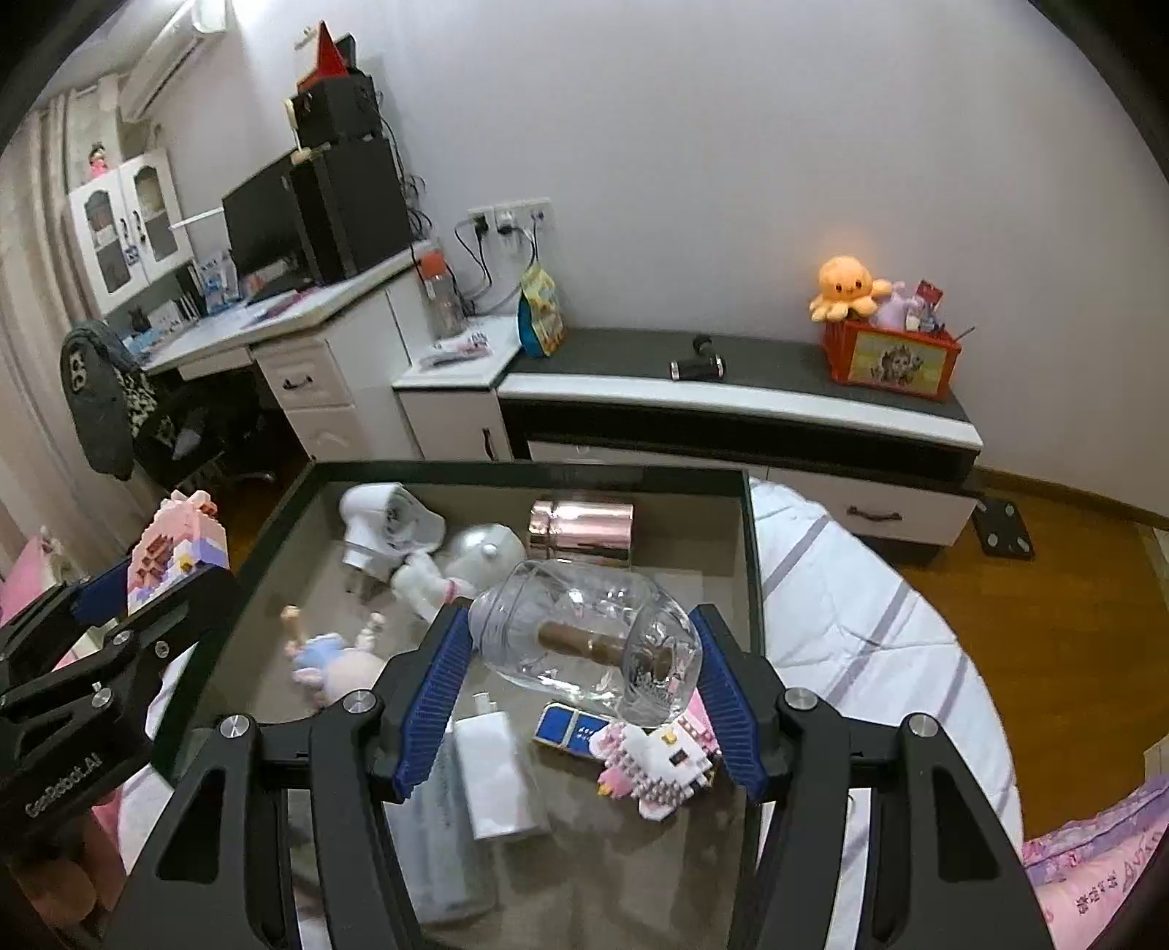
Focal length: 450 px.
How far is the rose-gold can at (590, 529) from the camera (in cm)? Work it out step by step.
Physical span ≈ 5.1 cm
Opposite edges: (529, 525), (631, 533)
Apparent span = √((631 - 529)² + (533 - 525)²) = 102 px
Depth = focal length × physical span / apparent span = 450 × 5.1 / 102 = 22.5 cm
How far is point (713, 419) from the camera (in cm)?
91.7
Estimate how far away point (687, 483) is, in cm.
23.0
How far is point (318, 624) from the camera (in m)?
0.24
